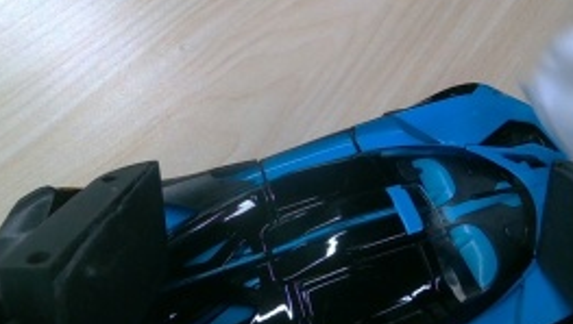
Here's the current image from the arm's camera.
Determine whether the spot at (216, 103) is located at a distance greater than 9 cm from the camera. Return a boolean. true
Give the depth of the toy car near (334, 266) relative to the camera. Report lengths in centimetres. 8.5 cm
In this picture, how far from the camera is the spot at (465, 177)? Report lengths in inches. 3.9 in
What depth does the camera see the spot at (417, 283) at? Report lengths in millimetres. 84 mm
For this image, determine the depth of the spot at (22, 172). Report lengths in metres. 0.157 m
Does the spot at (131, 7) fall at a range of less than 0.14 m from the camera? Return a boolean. false
